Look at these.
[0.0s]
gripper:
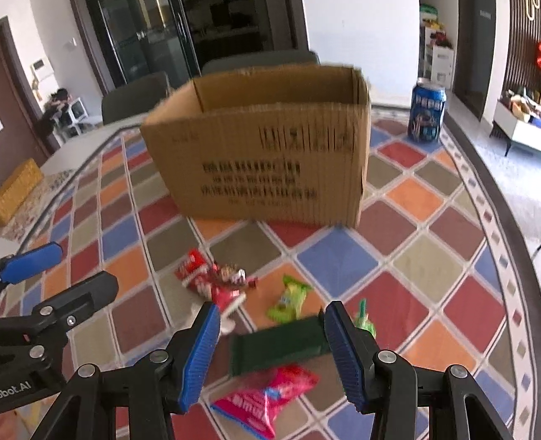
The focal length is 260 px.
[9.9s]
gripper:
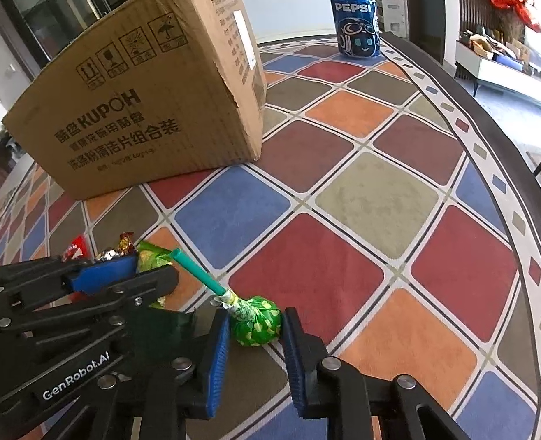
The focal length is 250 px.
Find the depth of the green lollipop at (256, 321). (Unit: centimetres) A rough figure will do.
I'd estimate 11 centimetres.

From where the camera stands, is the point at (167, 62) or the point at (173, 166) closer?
Should be the point at (167, 62).

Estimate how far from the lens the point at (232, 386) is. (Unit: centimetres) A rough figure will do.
11 centimetres from the camera.

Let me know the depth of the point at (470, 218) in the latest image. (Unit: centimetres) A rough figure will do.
Roughly 13 centimetres from the viewpoint.

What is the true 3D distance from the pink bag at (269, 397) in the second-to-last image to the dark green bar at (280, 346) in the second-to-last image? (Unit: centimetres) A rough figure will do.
About 4 centimetres.

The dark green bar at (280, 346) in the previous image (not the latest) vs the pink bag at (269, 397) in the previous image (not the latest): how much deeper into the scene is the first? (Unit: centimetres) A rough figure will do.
Roughly 3 centimetres farther from the camera.

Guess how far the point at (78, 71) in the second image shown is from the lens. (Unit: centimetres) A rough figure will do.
Looks like 11 centimetres.

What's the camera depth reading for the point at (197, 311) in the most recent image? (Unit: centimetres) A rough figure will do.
The camera is 14 centimetres from the point at (197, 311) in the most recent image.

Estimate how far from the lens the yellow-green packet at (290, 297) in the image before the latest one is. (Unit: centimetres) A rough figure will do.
It's roughly 22 centimetres from the lens.

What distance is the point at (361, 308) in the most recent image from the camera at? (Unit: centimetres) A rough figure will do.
12 centimetres from the camera.

